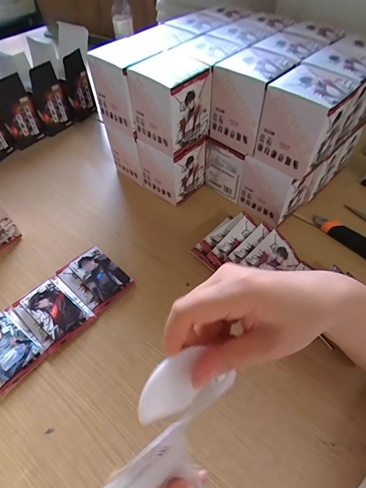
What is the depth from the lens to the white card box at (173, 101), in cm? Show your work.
Edge pixels: (173, 48), (173, 157)
Actual size across the view ≈ 16.5 cm
Size in the image = 157 − 48 = 109 px
Focal length ≈ 300 px
Distance from the camera = focal length × actual size ÷ size in the image = 300 × 16.5 ÷ 109 = 45.4 cm
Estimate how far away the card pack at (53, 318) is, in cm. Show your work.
Edge pixels: (29, 331), (75, 295)
Actual size across the view ≈ 8.2 cm
Size in the image = √((75 − 29)² + (331 − 295)²) = 58 px
Distance from the camera = focal length × actual size ÷ size in the image = 300 × 8.2 ÷ 58 = 42.4 cm
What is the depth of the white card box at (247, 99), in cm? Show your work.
Edge pixels: (263, 49), (218, 141)
Actual size across the view ≈ 15.3 cm
Size in the image = √((263 − 218)² + (141 − 49)²) = 102 px
Distance from the camera = focal length × actual size ÷ size in the image = 300 × 15.3 ÷ 102 = 45.0 cm
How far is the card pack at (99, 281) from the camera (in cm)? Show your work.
Edge pixels: (72, 260), (113, 300)
Actual size across the view ≈ 8.7 cm
Size in the image = √((113 − 72)² + (300 − 260)²) = 57 px
Distance from the camera = focal length × actual size ÷ size in the image = 300 × 8.7 ÷ 57 = 45.8 cm
